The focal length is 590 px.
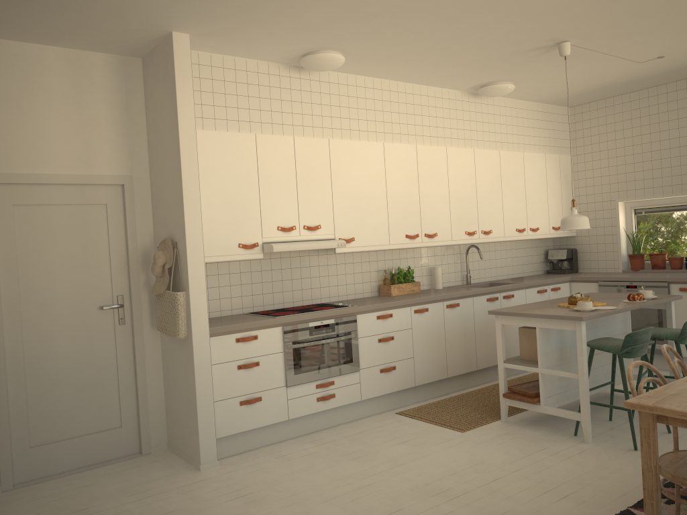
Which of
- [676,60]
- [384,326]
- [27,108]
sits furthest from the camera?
[676,60]

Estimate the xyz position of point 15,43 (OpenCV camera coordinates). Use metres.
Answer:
(-2.14, -1.37, 3.89)

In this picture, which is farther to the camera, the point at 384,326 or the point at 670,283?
the point at 670,283

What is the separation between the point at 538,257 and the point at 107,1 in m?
5.50

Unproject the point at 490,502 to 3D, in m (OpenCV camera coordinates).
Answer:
(0.79, 1.35, 3.21)

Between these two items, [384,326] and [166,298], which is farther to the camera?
[384,326]

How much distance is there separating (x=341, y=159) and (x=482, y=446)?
99.0 inches

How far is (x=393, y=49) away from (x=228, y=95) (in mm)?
1298

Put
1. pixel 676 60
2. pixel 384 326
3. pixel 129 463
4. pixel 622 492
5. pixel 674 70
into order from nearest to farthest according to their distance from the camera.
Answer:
pixel 622 492
pixel 129 463
pixel 384 326
pixel 676 60
pixel 674 70

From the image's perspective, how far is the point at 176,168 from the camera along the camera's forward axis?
3971 mm

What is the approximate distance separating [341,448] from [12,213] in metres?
2.72

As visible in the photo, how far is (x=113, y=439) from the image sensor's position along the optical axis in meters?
4.22

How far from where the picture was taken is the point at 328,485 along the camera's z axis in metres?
3.57

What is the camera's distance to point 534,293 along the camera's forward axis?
6.20 metres

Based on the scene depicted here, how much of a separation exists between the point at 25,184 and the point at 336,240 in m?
2.26

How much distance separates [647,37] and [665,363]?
3129 mm

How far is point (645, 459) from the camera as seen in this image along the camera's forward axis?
2.35 meters

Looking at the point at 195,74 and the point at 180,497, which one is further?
the point at 195,74

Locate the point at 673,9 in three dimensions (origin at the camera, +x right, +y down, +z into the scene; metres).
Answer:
(2.25, -1.66, 4.06)

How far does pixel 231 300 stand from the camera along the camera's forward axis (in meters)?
4.76

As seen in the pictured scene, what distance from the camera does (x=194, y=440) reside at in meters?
4.00

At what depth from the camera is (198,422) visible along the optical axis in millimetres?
3932

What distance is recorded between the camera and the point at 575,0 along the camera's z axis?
12.4ft
